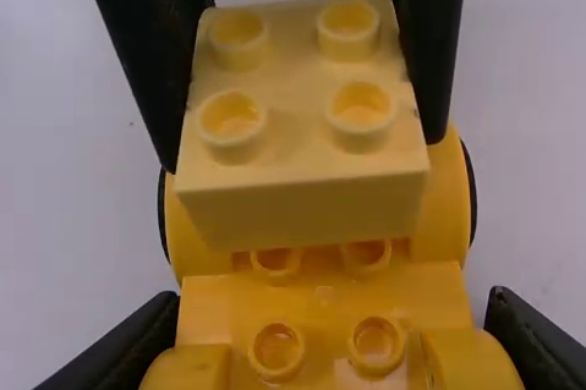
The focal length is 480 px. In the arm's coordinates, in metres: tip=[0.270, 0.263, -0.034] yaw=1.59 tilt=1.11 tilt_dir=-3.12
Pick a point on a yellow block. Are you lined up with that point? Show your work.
Yellow block: at (301, 153)
Going straight down, the gripper lands at: (332, 317)
Error right in the picture ≈ -0.004 m
Error up in the picture ≈ 0.008 m
Picture right, in the arm's axes = (cos(yaw), sin(yaw)) = (cos(1.59), sin(1.59)) = (-0.019, 1.000)
Picture up, in the arm's axes = (-sin(yaw), cos(yaw)) = (-1.000, -0.019)
Move = error right × picture right + error up × picture up = -0.004 × (-0.019, 1.000) + 0.008 × (-1.000, -0.019) = (-0.008, -0.004) m
Goal = tip + move = (0.270, 0.263) + (-0.008, -0.004) = (0.262, 0.259) m
Distance to move = √((-0.008)² + (-0.004)²) = 0.009 m
Lined up (within 0.02 m)? 0.009 < 0.02, so yes
